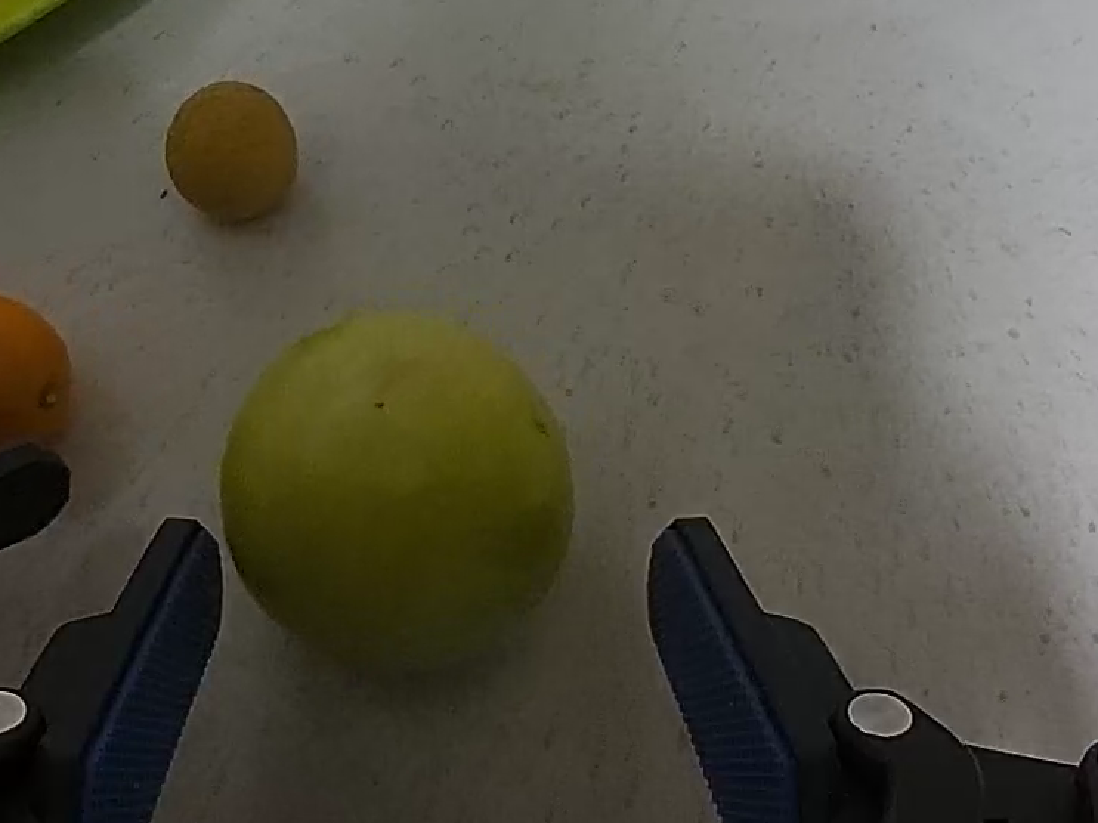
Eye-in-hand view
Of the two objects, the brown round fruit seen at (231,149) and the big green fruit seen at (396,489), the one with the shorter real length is the brown round fruit.
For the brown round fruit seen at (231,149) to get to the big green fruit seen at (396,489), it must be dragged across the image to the right.
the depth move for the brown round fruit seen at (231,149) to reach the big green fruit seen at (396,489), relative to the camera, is closer
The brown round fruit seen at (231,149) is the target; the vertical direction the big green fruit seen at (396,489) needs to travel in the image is up.
